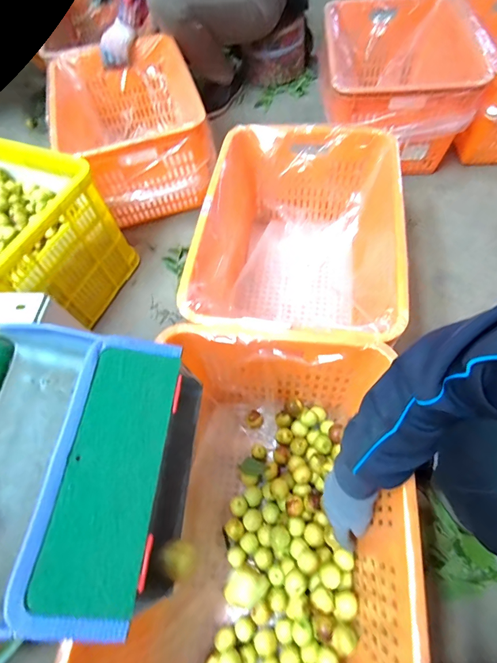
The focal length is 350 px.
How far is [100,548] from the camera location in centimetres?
29.0

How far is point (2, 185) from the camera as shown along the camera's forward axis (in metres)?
0.81

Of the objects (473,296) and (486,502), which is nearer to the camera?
(486,502)

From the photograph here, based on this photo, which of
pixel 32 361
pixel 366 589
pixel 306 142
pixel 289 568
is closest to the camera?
pixel 32 361

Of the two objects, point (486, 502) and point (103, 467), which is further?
point (103, 467)

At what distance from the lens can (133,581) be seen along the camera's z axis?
288mm

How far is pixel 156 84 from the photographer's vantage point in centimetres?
112.7

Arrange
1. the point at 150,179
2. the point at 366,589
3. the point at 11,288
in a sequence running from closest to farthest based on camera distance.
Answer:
the point at 366,589 → the point at 11,288 → the point at 150,179

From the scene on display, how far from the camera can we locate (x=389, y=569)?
1.400 feet

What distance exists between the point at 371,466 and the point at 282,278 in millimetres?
588

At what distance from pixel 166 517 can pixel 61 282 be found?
23.50 inches

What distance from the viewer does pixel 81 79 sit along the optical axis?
3.459 feet

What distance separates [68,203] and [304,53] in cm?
119.0

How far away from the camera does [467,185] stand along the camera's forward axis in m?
1.00

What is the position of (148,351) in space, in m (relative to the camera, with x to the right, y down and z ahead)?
(-0.105, 0.021, 0.366)

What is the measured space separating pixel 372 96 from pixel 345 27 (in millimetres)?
473

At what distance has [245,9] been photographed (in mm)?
1043

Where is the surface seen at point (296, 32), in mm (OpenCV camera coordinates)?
(171, -1059, 1200)

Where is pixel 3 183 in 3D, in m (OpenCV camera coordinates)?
(-0.587, -0.355, 0.834)

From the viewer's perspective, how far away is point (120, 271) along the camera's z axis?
0.93 m

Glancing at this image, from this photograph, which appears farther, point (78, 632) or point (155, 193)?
point (155, 193)

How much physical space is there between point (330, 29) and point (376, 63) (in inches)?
10.42

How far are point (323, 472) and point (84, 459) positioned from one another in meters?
0.43
